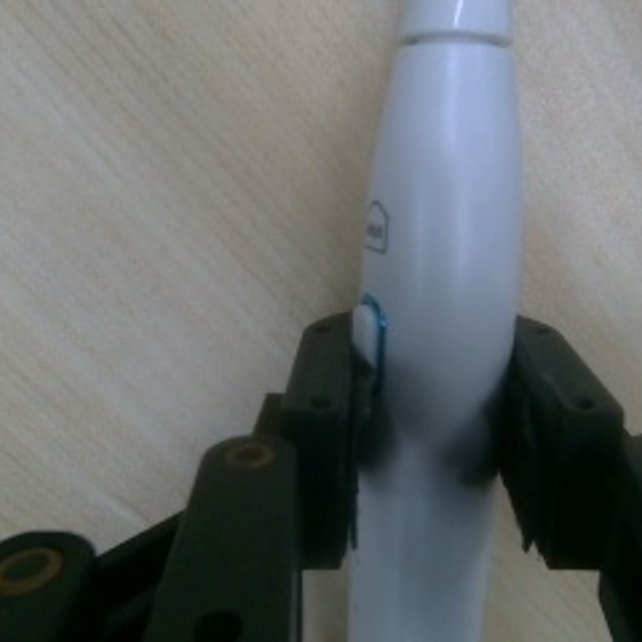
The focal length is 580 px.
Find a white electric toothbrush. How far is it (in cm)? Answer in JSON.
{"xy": [437, 311], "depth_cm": 7.6}
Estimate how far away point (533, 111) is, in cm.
9.7
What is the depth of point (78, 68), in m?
0.095
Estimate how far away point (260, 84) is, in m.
0.096
